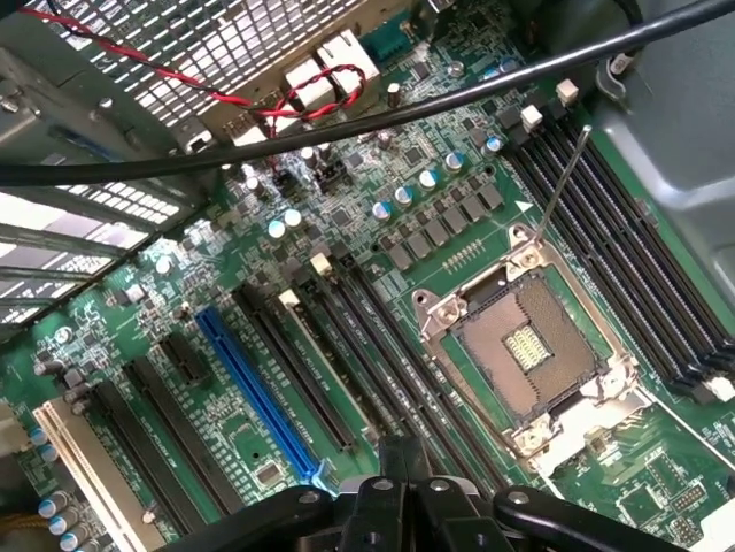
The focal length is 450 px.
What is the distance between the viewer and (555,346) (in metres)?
0.212

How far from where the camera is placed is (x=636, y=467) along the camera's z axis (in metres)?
0.212

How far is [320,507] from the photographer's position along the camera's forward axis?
0.097 meters

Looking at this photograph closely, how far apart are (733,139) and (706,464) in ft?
0.486

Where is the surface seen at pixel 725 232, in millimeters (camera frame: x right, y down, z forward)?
(154, -21, 192)

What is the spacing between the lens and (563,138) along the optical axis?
8.45 inches

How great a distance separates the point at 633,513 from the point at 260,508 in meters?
0.199

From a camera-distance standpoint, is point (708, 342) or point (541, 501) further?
point (708, 342)

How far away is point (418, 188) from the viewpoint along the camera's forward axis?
217 mm

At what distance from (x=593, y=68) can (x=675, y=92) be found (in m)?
0.038

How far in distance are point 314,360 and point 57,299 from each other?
124mm

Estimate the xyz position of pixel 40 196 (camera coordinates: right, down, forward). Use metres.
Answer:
(-0.100, -0.026, 0.137)

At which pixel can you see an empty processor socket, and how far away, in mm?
(528, 351), 214 mm

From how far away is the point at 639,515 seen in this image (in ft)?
0.691

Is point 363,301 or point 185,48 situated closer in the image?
point 185,48

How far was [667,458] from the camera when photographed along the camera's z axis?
212 mm

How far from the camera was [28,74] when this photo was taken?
0.112m

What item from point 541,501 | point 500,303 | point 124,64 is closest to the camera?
point 541,501
